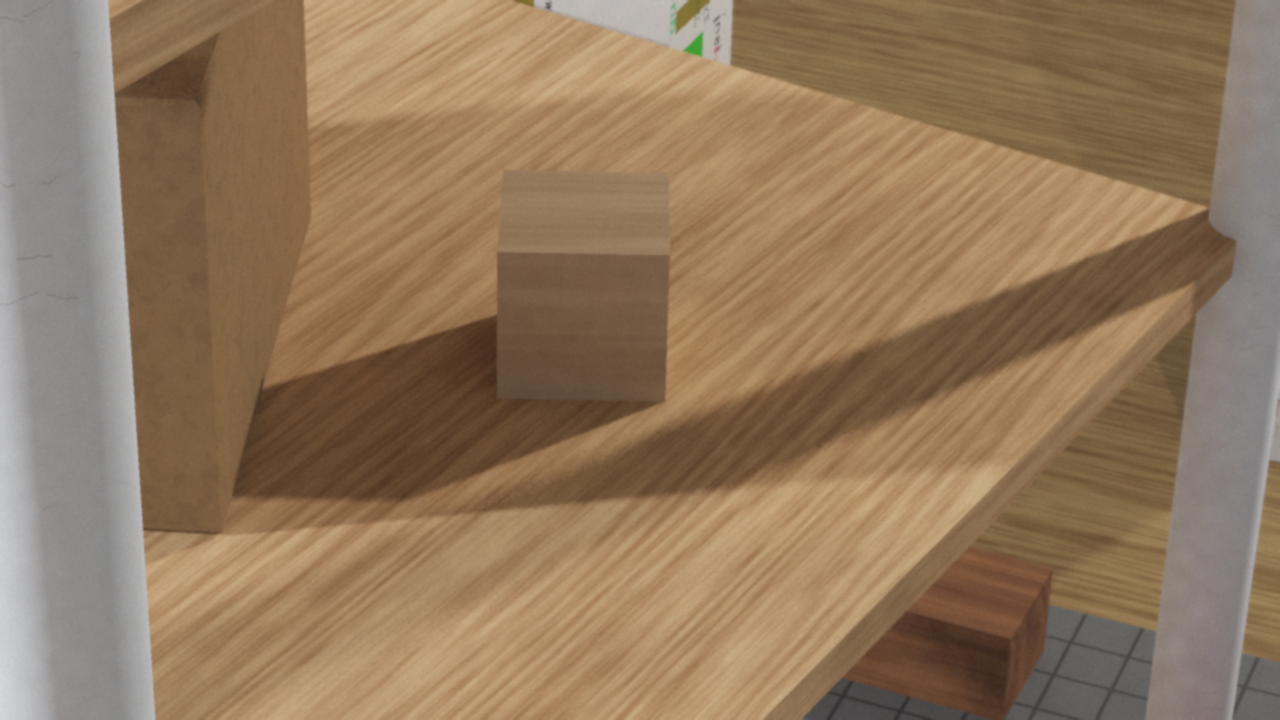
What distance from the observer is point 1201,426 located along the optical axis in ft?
2.217

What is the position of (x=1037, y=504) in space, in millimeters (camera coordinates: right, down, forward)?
(295, 107, 2520)

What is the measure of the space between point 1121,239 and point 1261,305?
32 mm

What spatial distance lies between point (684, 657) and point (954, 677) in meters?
0.295

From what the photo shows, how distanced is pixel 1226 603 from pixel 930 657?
0.442 ft

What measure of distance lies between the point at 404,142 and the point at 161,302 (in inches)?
5.87

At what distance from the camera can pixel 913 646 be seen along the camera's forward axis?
819 millimetres

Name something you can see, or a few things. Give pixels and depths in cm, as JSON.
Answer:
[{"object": "cube", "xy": [583, 285], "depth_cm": 58.5}]

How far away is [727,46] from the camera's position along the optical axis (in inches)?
31.86

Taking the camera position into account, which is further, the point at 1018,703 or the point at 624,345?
the point at 1018,703

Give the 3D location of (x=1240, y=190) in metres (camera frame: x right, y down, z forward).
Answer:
(0.114, -0.032, 0.647)

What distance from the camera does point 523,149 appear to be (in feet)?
2.221

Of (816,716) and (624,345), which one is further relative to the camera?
(816,716)

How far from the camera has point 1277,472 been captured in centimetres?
256.4

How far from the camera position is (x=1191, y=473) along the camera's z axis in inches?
26.87

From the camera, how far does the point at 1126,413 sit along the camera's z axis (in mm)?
2631

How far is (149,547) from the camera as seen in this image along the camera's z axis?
21.88 inches

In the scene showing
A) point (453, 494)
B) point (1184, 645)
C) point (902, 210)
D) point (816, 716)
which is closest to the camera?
point (453, 494)
